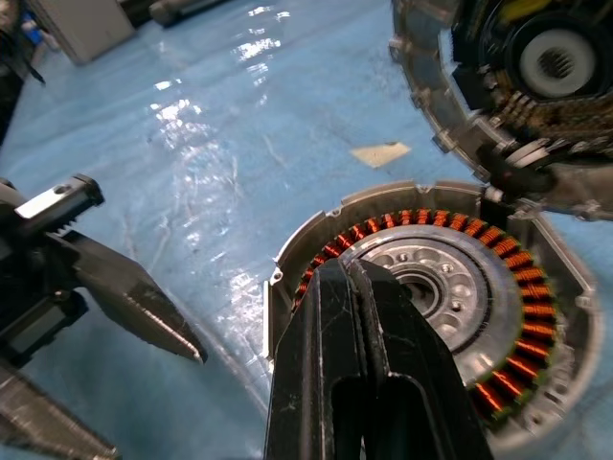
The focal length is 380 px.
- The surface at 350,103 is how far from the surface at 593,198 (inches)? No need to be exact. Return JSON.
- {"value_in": 8}
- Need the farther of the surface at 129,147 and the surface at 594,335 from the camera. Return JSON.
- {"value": "surface at 129,147"}
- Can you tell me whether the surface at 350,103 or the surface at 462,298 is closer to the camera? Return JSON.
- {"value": "surface at 462,298"}
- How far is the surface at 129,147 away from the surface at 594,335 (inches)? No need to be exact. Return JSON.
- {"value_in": 14}
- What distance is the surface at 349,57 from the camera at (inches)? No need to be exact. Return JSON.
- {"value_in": 13}
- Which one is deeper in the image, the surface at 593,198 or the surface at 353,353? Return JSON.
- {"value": "surface at 593,198"}
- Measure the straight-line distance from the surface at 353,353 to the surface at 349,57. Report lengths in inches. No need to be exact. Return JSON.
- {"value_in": 13}
